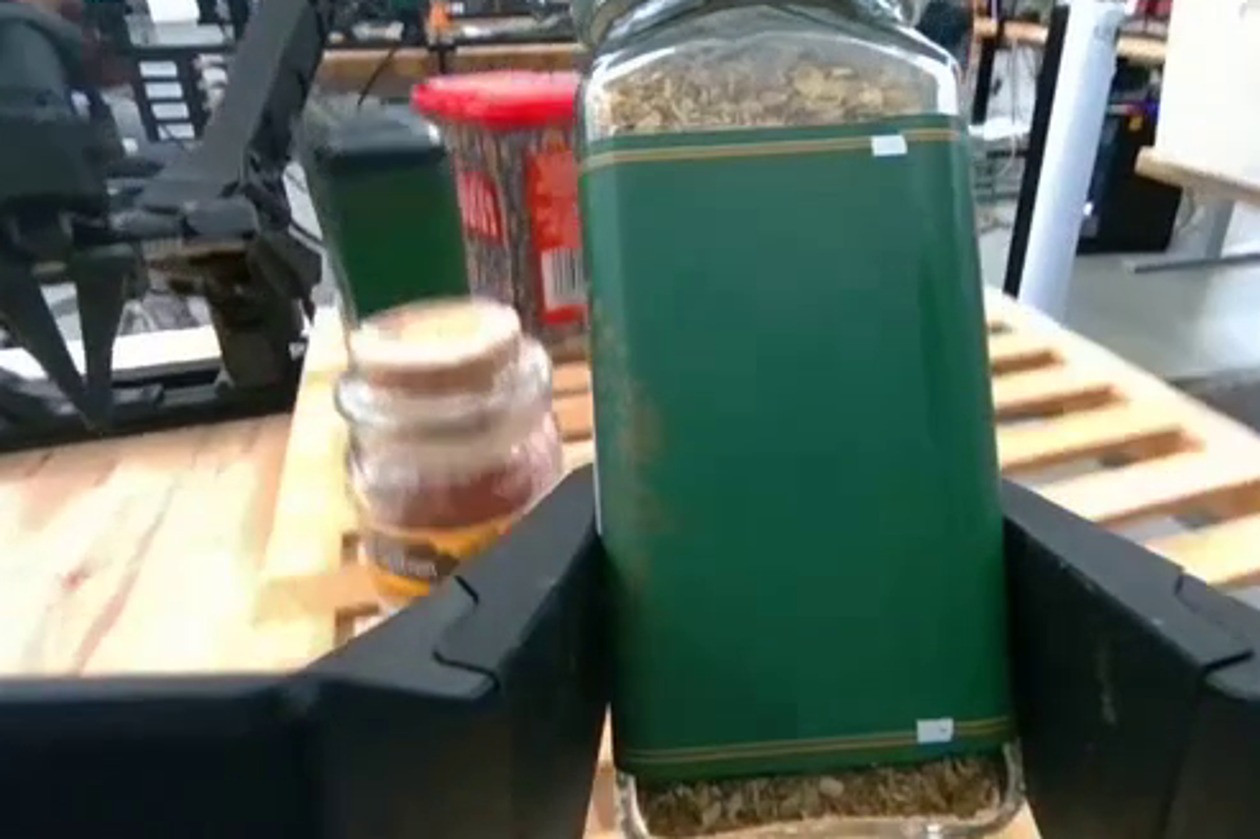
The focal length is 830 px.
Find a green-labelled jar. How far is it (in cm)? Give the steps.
Pixel: (791, 382)
Endpoints: (594, 396), (987, 366)
Apparent size = √((987 - 594)² + (396 - 366)²) = 394 px
Actual size ≈ 4.1 cm
Depth = focal length × actual size / apparent size = 830 × 4.1 / 394 = 8.6 cm
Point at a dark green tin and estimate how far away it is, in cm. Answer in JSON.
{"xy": [389, 213], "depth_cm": 19.2}
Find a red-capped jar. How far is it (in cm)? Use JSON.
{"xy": [507, 177], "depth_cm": 24.7}
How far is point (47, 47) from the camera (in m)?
0.395
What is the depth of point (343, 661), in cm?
6.1
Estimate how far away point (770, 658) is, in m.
0.081
